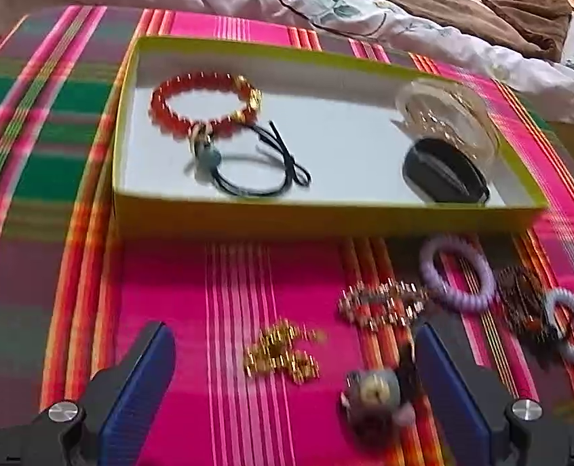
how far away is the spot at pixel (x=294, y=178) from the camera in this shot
242 millimeters

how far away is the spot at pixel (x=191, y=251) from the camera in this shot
199 millimeters

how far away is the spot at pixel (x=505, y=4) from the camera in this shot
1075 millimeters

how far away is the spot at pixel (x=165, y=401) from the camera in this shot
152 millimeters

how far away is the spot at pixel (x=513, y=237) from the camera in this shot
274 millimeters

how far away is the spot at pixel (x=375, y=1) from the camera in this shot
659 millimeters

